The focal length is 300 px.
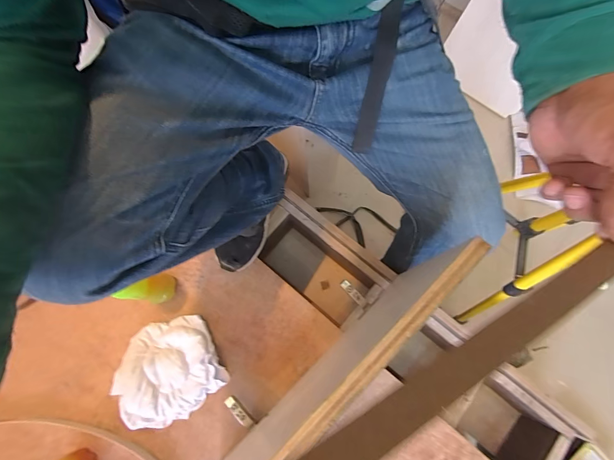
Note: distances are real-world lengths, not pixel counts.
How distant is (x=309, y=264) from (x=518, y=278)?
0.46m

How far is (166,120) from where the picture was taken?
286 mm

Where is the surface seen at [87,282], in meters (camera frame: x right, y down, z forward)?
(-0.183, 0.044, 0.253)

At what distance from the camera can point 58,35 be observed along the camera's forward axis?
238 millimetres

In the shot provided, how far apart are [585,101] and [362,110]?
8.51 inches

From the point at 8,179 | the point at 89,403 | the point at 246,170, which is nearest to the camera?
the point at 8,179

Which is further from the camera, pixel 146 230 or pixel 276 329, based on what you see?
pixel 276 329

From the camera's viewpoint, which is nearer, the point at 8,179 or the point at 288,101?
the point at 8,179

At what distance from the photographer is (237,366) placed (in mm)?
598

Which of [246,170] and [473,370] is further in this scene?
[246,170]

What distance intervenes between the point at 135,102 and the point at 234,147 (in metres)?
0.10

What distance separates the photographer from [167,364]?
1.870 ft

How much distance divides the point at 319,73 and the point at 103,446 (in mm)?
755

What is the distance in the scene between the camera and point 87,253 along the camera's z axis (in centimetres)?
24.3

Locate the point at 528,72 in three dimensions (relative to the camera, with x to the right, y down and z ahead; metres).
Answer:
(0.186, -0.132, 0.254)

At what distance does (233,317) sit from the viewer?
62.8cm

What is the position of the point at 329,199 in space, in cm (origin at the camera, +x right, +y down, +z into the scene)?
(7.9, -10.5, 104.1)

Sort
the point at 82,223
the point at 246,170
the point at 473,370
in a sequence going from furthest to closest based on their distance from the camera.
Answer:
the point at 246,170 → the point at 82,223 → the point at 473,370

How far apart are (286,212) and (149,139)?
43.9 centimetres

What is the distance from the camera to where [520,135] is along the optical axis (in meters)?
1.05

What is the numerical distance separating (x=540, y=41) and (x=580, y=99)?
2.39 inches

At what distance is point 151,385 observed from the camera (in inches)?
22.18

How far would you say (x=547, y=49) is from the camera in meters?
0.24
